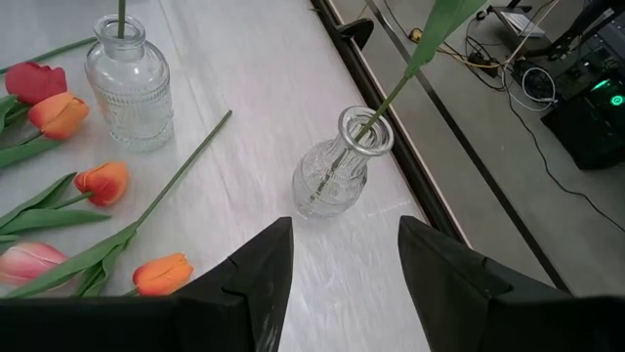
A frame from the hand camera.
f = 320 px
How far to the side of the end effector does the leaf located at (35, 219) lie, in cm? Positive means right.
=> -24.1
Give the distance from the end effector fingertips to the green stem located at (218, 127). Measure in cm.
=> 30.0
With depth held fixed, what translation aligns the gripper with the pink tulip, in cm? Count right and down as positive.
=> [-22.0, +8.0]
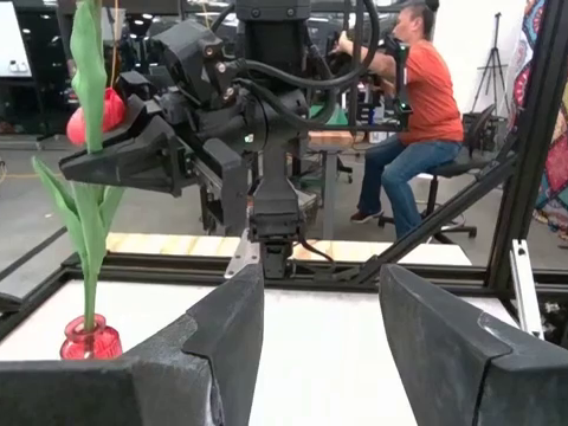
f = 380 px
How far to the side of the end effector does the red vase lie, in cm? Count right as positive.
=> -18.6
